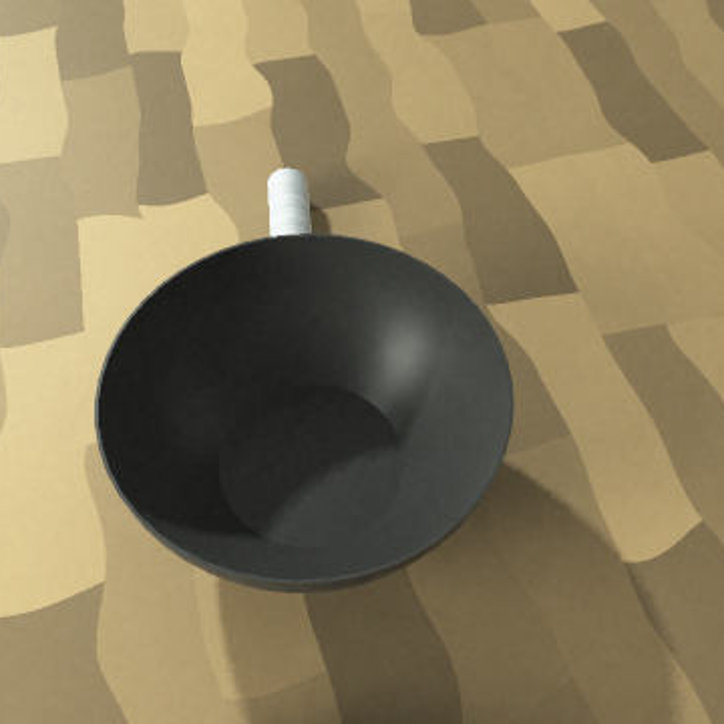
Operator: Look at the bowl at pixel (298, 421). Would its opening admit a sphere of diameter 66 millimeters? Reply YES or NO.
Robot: YES
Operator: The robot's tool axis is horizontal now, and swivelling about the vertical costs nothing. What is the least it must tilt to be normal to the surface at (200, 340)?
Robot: 32°
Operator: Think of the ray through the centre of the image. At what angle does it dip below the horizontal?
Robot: 54°
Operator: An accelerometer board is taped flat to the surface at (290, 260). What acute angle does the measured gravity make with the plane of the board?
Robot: 14°
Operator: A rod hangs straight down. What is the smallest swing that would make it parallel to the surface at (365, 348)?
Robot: 42°
